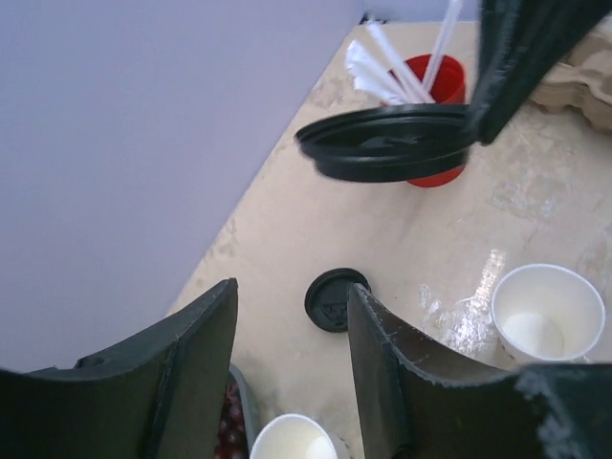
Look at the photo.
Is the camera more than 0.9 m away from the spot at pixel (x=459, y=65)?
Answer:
no
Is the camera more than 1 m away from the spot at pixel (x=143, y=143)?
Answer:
no
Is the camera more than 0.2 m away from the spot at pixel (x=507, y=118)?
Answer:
no
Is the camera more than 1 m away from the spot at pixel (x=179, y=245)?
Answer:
no
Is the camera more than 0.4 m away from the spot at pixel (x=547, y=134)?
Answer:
yes
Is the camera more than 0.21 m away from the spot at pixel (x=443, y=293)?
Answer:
yes
